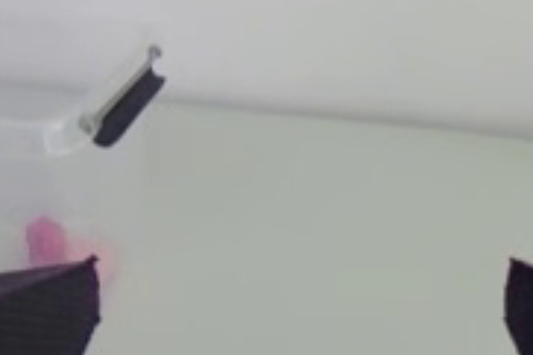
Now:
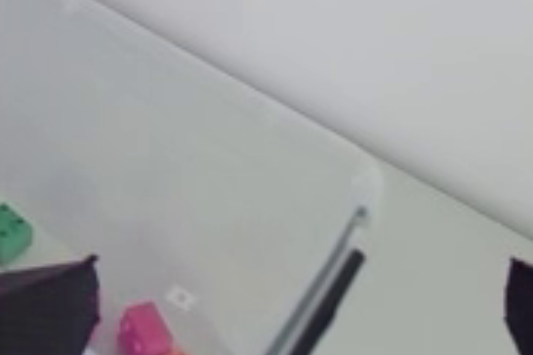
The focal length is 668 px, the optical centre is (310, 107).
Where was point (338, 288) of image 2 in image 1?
[148, 91]
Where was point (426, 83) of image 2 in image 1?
[229, 33]
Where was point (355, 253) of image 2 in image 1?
[158, 75]
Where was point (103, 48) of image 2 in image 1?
out of view
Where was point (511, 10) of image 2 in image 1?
out of view
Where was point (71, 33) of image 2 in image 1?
out of view
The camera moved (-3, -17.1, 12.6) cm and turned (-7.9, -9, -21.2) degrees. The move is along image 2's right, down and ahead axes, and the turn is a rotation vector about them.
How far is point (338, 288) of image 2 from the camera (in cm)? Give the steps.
In image 1: (148, 91)
Lens distortion: too large to triangulate
Estimated depth ≈ 28.9 cm
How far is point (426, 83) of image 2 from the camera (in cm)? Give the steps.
In image 1: (229, 33)
Lens distortion: small
With the camera's turn undone = (229, 33) rotated by (7.9, 9, 21.2) degrees = (382, -66)
Disparity in y = -66 - 83 = -149 px
Pixels from centre = -66 - 107 = -173 px
Depth = (focal length * move down - pixels from centre * move ahead) / disparity = (668 * (-17.1) - (-173) * 12.6) / (-149) = (-11422.8 - (-2179.8)) / (-149) = -9243 / (-149) = 62.0 cm
